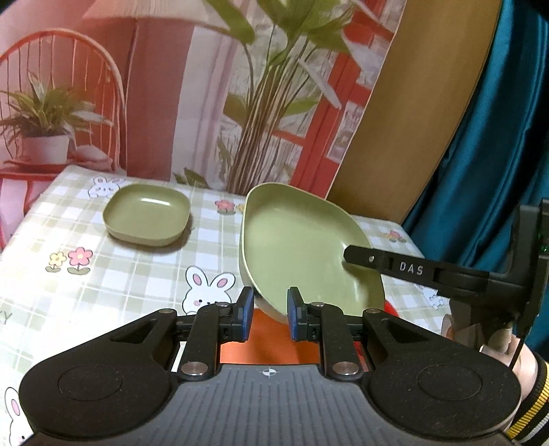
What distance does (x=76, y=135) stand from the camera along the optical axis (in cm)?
42.3

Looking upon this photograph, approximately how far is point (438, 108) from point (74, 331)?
87.6 cm

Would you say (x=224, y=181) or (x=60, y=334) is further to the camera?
(x=224, y=181)

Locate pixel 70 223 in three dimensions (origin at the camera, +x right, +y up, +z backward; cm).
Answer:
(-34.1, 1.1, -34.4)

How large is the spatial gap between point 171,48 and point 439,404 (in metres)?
0.531

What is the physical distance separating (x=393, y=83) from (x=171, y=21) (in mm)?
511

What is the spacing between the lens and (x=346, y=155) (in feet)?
2.033

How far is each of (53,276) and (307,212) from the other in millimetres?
355

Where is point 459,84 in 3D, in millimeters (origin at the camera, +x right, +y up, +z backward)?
(520, 395, -464)

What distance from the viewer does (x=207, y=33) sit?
1.143 ft

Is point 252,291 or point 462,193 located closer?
point 252,291

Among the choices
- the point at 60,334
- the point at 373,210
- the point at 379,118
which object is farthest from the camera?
the point at 373,210

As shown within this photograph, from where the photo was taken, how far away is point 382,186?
0.676m

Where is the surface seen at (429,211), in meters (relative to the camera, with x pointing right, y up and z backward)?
(0.486, 0.057, -0.669)

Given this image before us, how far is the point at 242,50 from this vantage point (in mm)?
388

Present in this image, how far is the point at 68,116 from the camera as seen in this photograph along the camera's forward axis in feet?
1.249

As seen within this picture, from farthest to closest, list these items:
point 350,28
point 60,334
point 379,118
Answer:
point 379,118
point 350,28
point 60,334

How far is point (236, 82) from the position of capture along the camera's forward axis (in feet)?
1.428

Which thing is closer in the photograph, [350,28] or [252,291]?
[252,291]

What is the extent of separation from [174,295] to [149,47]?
43.1 cm

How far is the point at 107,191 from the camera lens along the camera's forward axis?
438 mm

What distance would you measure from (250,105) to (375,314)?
0.487 meters

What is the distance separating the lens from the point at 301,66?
0.424 meters
